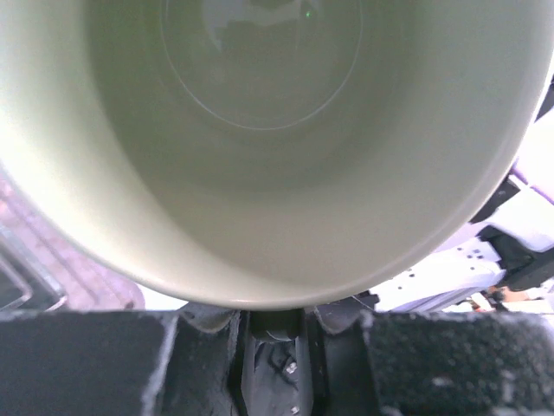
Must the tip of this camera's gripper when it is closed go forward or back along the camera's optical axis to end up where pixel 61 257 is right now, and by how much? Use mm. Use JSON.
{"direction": "forward", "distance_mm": 205}

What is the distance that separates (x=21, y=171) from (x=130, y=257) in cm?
2.7

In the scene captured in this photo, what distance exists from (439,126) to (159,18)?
4.06 inches

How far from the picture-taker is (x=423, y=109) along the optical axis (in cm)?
9.6

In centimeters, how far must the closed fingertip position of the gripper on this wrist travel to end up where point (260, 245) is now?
6.2

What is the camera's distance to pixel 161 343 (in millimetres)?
32

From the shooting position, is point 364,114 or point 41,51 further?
point 364,114

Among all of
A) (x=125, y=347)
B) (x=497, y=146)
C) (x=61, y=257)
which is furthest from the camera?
(x=61, y=257)

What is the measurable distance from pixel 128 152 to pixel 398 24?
0.092 m

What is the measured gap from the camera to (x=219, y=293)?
7.2cm

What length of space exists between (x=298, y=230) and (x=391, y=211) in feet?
0.080

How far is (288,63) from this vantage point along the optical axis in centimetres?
13.3

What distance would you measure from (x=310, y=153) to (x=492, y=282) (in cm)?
48.9

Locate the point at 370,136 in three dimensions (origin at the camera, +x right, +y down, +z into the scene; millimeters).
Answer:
(29, -24, 109)

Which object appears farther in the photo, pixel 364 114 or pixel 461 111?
pixel 364 114

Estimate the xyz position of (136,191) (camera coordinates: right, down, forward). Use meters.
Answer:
(-0.039, -0.005, 0.092)

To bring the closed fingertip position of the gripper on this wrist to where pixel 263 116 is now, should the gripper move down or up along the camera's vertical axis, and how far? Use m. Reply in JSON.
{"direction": "up", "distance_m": 0.057}

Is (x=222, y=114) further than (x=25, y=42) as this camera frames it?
Yes

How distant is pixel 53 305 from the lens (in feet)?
1.053

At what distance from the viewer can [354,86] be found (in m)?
0.126

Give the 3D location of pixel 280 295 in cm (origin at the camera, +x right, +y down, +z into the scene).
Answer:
(0.0, 1.8, 7.3)

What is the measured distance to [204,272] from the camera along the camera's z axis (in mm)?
77

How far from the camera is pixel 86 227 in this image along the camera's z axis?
7.2 centimetres

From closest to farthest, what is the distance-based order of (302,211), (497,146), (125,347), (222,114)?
1. (125,347)
2. (497,146)
3. (302,211)
4. (222,114)

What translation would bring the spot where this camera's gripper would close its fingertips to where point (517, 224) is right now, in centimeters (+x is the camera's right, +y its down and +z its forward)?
(28.9, -0.1, 25.6)

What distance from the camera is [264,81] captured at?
0.448ft
